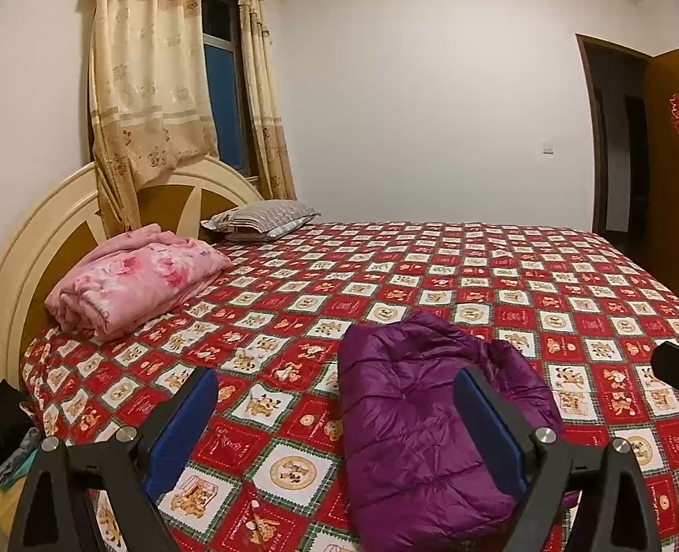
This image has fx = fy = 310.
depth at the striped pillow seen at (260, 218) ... 1.405 meters
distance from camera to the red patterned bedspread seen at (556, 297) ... 0.622 meters
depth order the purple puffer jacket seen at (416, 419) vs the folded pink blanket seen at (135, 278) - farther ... The folded pink blanket
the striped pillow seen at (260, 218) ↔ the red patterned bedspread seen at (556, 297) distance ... 1.241 meters
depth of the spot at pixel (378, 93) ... 2.019 meters
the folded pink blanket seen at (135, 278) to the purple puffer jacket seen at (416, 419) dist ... 0.736 meters
